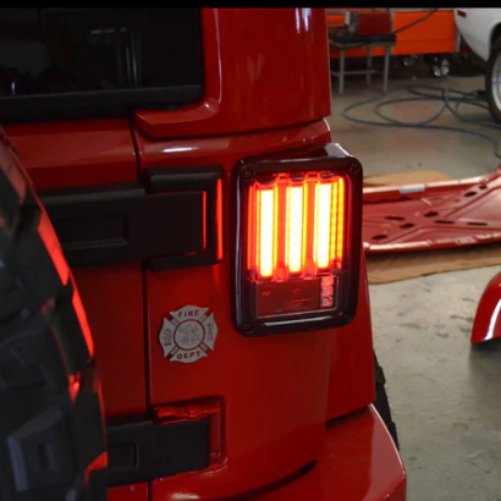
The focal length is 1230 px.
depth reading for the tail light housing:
225 centimeters
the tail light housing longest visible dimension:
33 centimeters
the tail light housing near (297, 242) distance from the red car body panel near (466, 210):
275 centimeters
